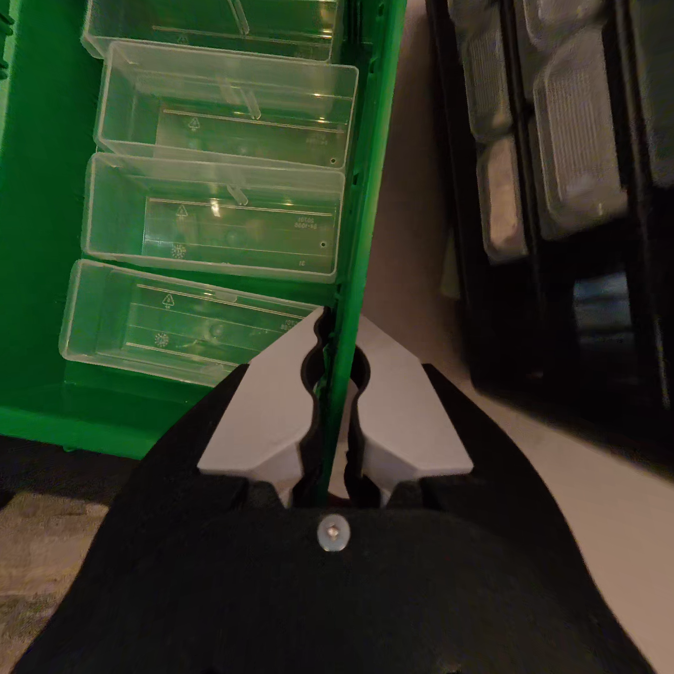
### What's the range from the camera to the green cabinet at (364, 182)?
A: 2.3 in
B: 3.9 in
B: 3.9 in

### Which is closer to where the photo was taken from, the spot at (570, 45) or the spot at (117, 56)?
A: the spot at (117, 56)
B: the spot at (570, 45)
B: the spot at (570, 45)

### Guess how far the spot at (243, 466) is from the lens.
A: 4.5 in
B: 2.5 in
B: 2.5 in

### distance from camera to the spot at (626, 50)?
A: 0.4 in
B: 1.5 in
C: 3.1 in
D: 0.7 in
C: 3.1 in

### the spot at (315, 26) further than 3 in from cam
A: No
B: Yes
B: Yes

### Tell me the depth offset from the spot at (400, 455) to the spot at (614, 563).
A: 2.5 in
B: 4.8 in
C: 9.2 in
B: 4.8 in

